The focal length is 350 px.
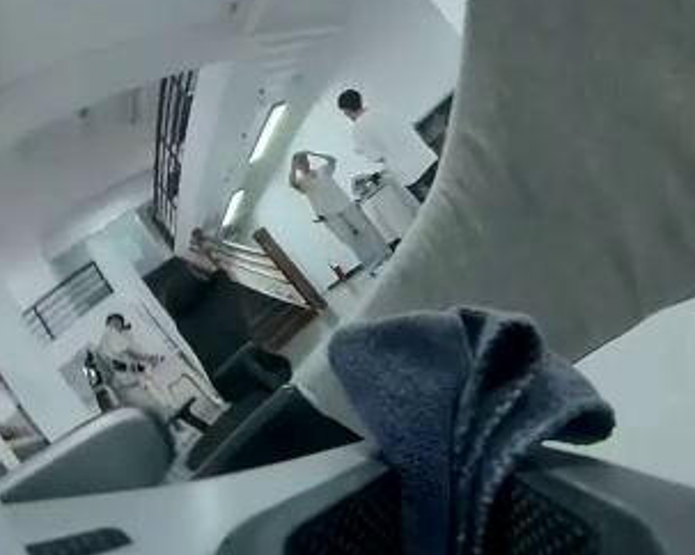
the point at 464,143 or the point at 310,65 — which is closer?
the point at 464,143

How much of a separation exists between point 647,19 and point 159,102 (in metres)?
5.68

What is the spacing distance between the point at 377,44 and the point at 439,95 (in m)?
0.86

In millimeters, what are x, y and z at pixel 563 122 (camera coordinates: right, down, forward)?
(108, -83, 145)

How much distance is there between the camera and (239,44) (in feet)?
8.54

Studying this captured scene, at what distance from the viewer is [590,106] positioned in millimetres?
134

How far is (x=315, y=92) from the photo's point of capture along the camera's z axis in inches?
158.03

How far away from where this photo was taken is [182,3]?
2104 millimetres

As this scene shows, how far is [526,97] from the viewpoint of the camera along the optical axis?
15.4 centimetres

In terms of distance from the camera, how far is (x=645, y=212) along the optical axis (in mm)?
131

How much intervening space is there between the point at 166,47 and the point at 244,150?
2705 mm

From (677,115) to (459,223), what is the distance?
12.9cm

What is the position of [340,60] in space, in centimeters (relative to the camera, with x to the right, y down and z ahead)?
(-18.4, -238.5, 350.8)

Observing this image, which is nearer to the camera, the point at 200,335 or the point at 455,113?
the point at 455,113

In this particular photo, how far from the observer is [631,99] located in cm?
11.8

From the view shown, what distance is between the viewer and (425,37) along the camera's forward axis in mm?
2728

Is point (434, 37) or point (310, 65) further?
point (310, 65)

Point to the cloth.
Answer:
[473, 379]
